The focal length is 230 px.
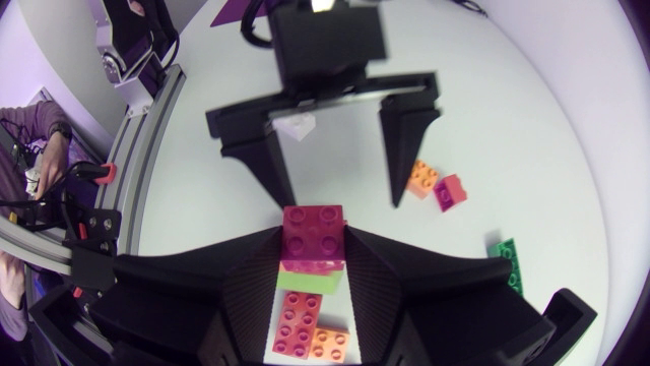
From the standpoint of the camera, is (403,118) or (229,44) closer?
(403,118)

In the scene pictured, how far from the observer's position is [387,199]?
24.1 cm

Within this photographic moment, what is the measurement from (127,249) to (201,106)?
237mm

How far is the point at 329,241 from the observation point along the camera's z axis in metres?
0.107

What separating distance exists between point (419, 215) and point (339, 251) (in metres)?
0.162

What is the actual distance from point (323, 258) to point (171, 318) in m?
0.079

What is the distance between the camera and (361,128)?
28.6 centimetres

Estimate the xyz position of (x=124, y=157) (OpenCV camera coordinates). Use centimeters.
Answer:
(-26.7, -2.0, 23.9)

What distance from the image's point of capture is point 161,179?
0.265 metres

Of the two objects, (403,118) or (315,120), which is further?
(315,120)

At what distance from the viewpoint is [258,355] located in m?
0.066

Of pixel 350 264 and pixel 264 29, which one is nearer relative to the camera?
pixel 350 264

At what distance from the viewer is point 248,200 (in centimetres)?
24.7

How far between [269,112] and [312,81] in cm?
3.3

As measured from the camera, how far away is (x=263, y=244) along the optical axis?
77 millimetres

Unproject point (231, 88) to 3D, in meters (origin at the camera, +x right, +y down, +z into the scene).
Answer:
(-0.135, -0.130, 0.334)

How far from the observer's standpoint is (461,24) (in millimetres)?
449
